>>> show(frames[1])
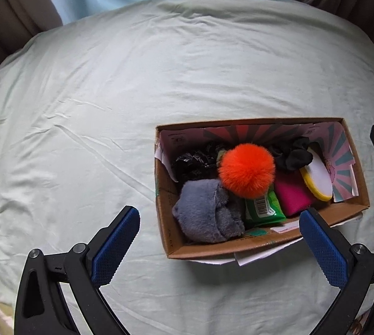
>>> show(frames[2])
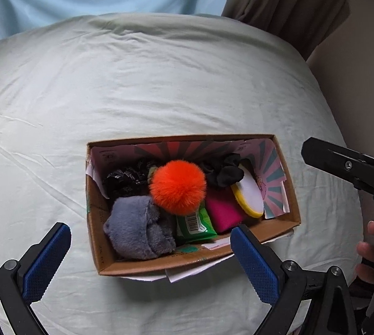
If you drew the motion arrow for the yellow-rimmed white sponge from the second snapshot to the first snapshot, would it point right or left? Right
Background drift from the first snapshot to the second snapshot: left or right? Left
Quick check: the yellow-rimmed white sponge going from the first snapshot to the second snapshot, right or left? Left
